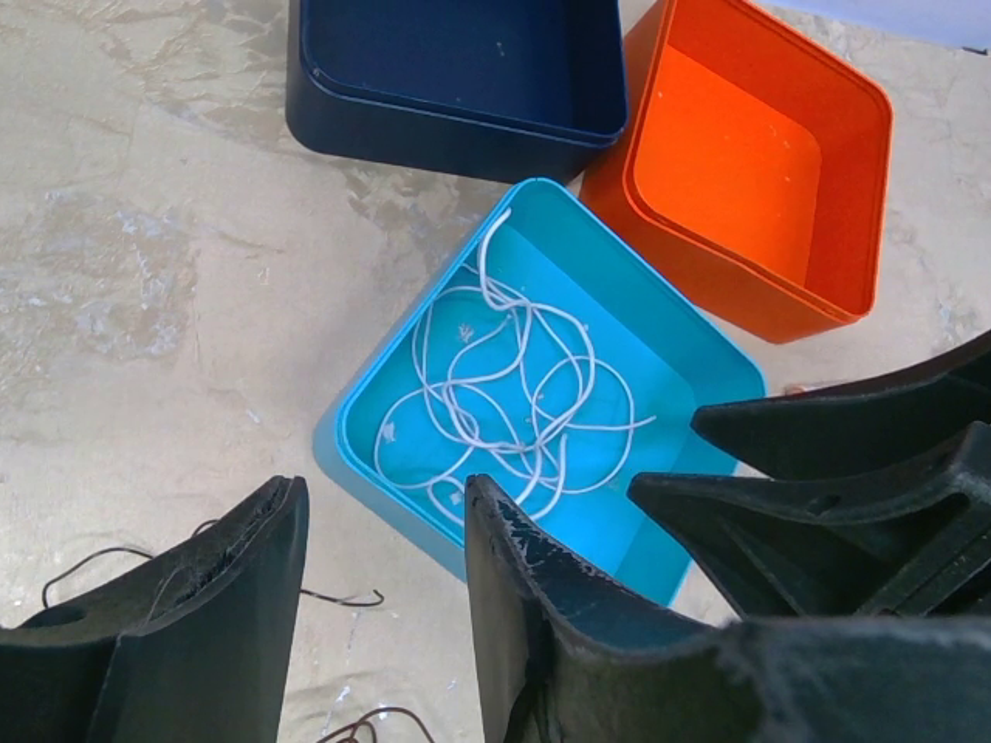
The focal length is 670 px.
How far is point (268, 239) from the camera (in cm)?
35.1
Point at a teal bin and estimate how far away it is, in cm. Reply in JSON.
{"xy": [561, 259], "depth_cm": 39.5}
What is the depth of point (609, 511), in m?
0.381
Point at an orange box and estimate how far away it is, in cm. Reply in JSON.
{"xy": [739, 186], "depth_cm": 47.0}
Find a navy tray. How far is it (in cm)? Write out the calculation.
Position in the image: (451, 85)
Edge pixels: (287, 91), (624, 91)
Span in pixels = 624 − 287 = 337 px
True span ≈ 19.1 cm
Distance = focal length × true span / span in pixels = 670 × 19.1 / 337 = 38.0 cm
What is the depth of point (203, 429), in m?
0.322
